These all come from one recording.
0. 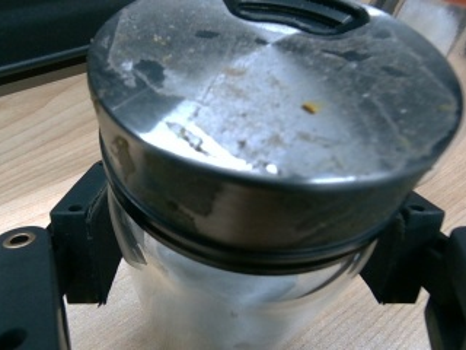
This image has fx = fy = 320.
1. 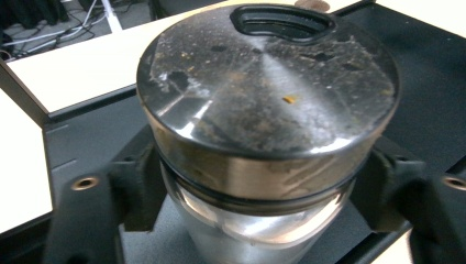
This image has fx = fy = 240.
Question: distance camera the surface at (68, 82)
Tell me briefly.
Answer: About 0.250 meters from the camera.

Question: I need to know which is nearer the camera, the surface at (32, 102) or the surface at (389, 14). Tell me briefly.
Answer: Pretty sure it's the surface at (32, 102).

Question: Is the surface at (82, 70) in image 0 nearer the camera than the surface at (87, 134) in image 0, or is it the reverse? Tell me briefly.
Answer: The surface at (87, 134) in image 0 is closer to the camera.

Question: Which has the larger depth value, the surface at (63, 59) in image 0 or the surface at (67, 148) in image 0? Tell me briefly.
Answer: That's the surface at (63, 59) in image 0.

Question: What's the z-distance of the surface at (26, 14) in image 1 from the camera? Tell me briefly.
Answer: The camera is 1.645 meters from the surface at (26, 14) in image 1.

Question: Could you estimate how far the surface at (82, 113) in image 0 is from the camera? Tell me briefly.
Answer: It's roughly 0.203 meters from the lens.

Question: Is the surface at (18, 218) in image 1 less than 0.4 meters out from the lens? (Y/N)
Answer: Y

